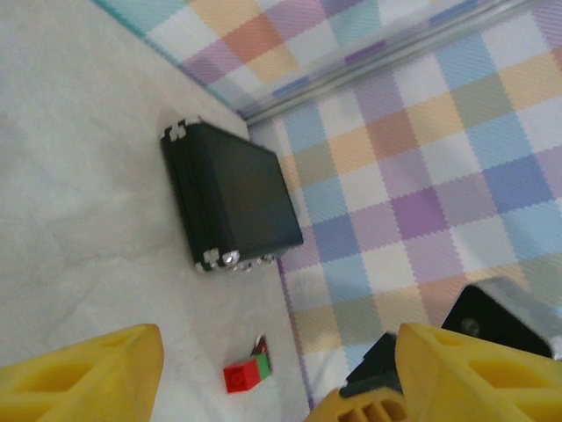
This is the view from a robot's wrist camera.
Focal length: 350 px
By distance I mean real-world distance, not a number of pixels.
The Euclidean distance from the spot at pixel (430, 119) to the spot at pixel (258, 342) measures 544 mm.
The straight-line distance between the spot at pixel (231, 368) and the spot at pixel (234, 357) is 35 mm.
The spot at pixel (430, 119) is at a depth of 696 mm.
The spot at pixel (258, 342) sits 540 mm from the camera.
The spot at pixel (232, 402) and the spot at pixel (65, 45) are 471 mm apart.
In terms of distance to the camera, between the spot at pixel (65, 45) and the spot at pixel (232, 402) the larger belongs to the spot at pixel (232, 402).
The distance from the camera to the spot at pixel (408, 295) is 667 mm.
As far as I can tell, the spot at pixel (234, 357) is 483 mm from the camera.
